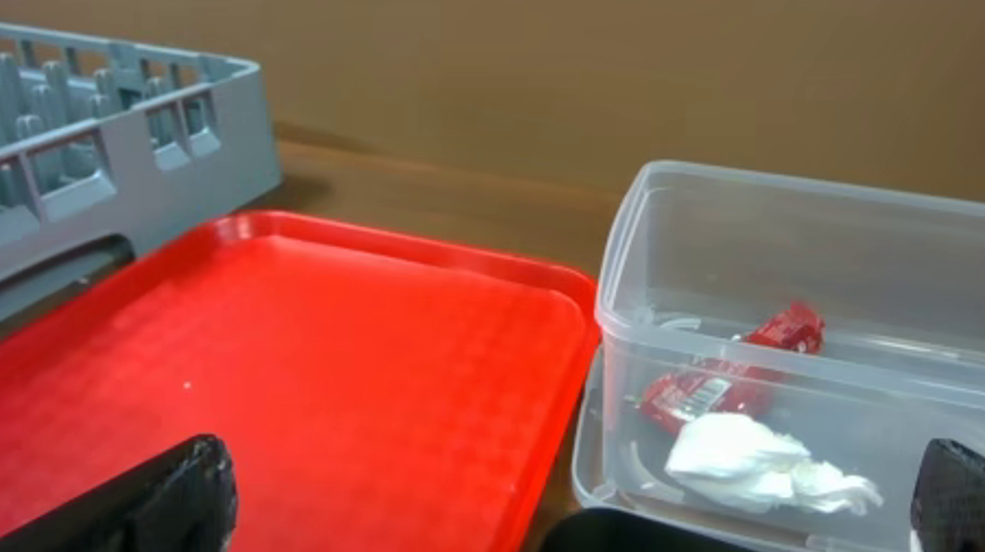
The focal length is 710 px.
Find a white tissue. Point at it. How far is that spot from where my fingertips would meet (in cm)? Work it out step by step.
Where the fingertips would meet: pixel (572, 471), depth: about 9.5 cm
White tissue: pixel (739, 463), depth: about 29.4 cm
Forward = object depth - fingertip depth = 29.4 - 9.5 = 19.9 cm
Right of the fingertips: about 6.9 cm
Down from the fingertips: about 7.1 cm
Straight-line distance = sqrt(forward^2 + right^2 + down^2) = sqrt(19.9^2 + 6.9^2 + 7.1^2) = 22.2 cm
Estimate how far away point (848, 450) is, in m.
0.274
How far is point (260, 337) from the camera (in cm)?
41.1
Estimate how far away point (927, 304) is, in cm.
42.4
